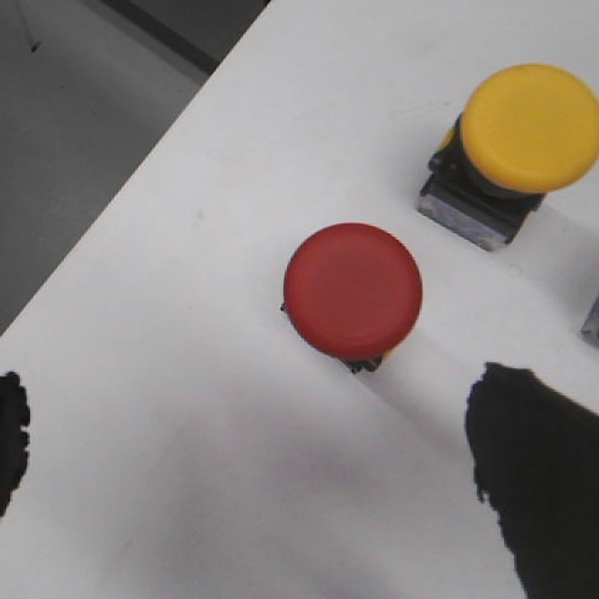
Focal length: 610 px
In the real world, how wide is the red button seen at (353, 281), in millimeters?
about 38 mm
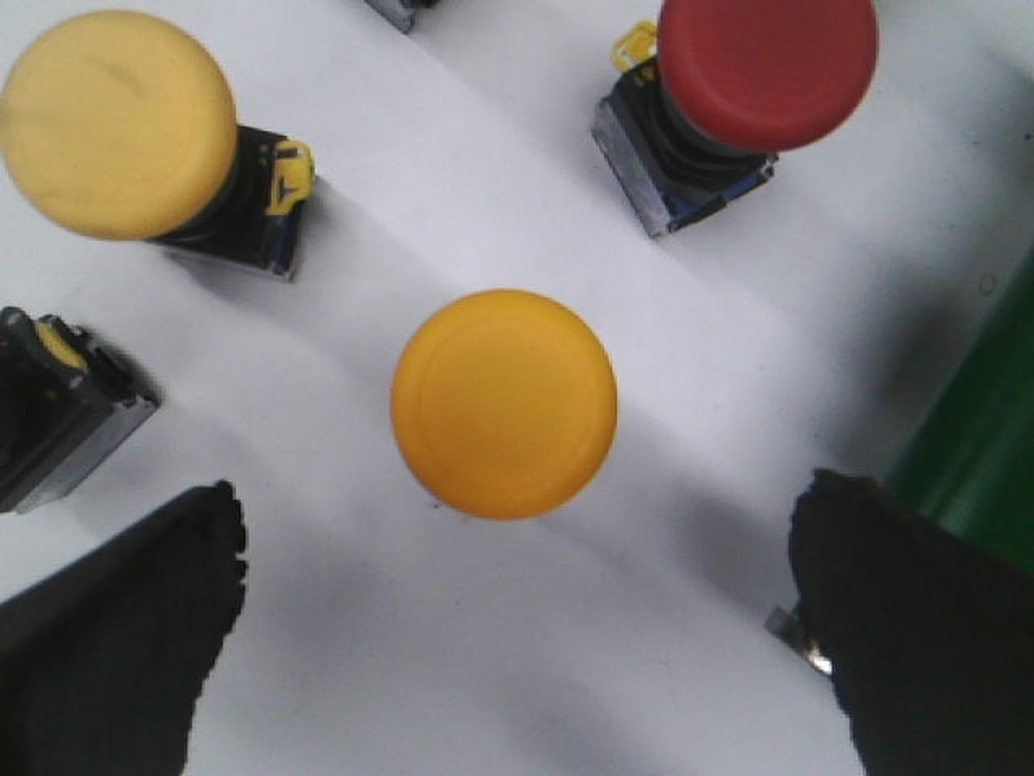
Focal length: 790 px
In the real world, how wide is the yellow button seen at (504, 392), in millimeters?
about 37 mm
